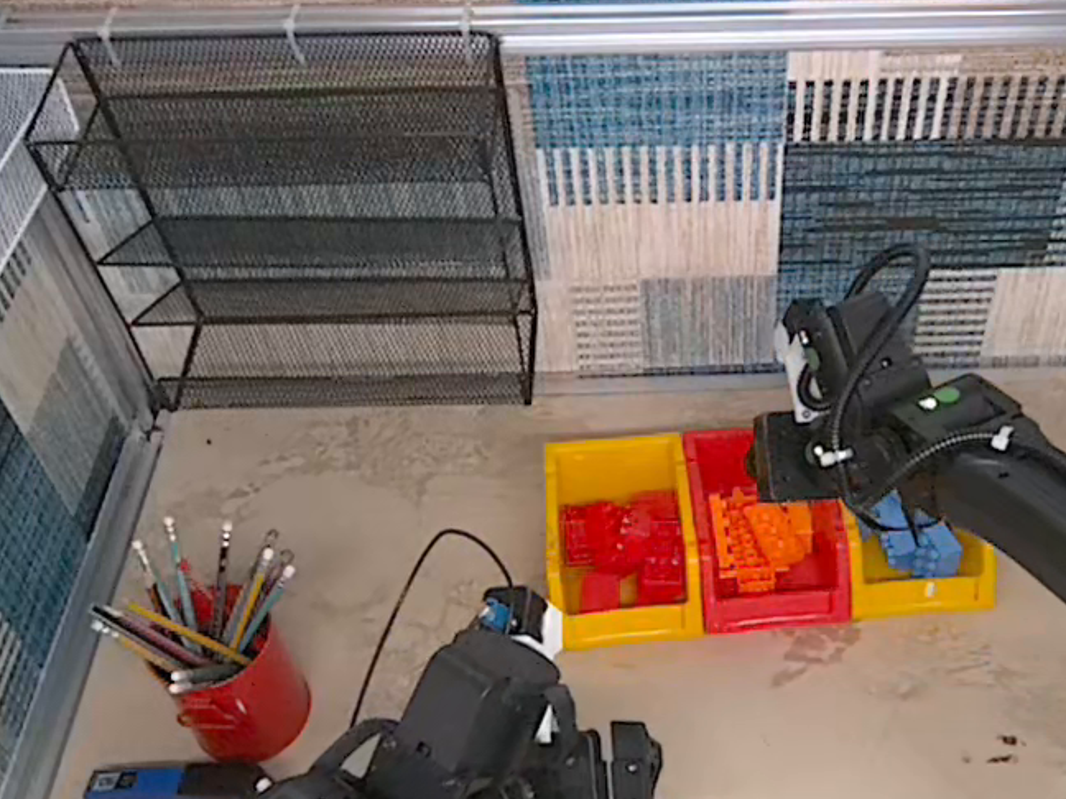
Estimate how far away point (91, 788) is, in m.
0.93
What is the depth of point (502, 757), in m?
0.61
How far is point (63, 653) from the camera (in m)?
1.10
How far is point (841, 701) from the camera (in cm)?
102.4
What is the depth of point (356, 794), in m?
0.58
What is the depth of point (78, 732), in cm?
99.8
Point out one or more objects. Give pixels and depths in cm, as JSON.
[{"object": "blue stapler", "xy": [139, 794], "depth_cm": 92.4}]
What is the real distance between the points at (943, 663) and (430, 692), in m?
0.56
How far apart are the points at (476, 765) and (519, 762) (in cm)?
2.7
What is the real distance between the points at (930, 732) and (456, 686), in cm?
51.8
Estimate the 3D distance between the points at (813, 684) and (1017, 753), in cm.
16.9
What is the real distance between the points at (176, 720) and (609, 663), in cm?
33.3
